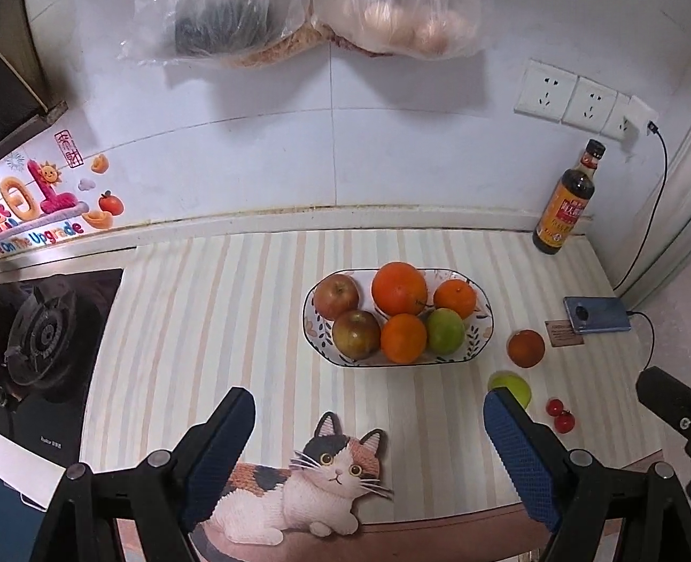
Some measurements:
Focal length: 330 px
| estimated depth of point (643,390) (centimeters) | 9.8 |
| the striped mat located at (194,343) vs point (403,418) farther | striped mat located at (194,343) |
| point (398,414) camera range (centimeters) | 39.9 |
| lens-to-point (496,285) distance (centimeters) | 51.4 |
